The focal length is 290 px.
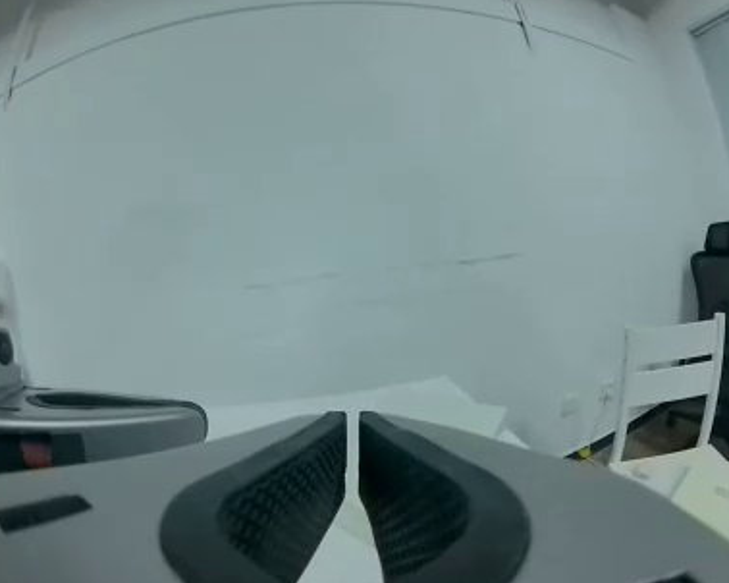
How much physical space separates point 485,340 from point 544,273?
0.366 metres

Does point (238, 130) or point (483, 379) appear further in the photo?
point (483, 379)

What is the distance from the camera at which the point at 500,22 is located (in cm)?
93.6

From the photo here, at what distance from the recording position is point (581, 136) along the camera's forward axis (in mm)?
1034

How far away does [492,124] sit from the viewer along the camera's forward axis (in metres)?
0.972

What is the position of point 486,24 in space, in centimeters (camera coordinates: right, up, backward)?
(55.3, 115.1, -92.9)

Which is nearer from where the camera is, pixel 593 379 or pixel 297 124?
pixel 297 124

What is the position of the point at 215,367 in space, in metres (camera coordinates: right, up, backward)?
(-0.505, -0.267, -0.917)

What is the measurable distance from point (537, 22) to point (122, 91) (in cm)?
186.7

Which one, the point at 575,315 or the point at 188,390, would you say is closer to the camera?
the point at 188,390

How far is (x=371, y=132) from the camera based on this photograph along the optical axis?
0.914 meters

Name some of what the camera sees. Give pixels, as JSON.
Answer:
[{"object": "folder", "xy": [442, 400]}]

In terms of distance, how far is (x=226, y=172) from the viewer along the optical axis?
858mm

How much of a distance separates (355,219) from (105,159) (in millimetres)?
962

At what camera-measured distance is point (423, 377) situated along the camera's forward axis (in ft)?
3.353

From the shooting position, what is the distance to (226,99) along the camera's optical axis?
0.827 m

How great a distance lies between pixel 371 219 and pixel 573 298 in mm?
916

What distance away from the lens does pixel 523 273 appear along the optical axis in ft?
3.430
